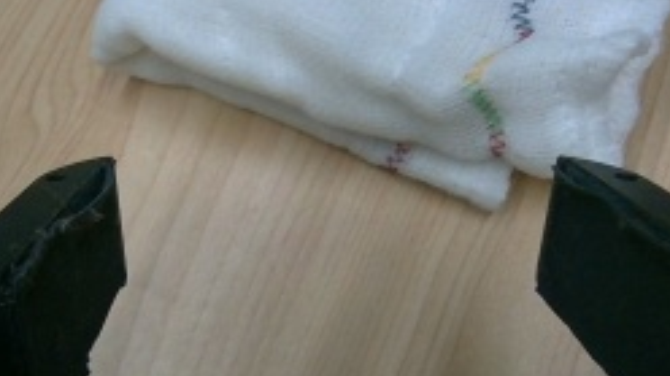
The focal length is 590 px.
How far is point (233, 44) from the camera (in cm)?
14.8
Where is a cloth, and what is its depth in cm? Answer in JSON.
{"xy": [428, 20], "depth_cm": 14.6}
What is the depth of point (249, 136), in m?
0.17
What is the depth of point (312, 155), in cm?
16.4
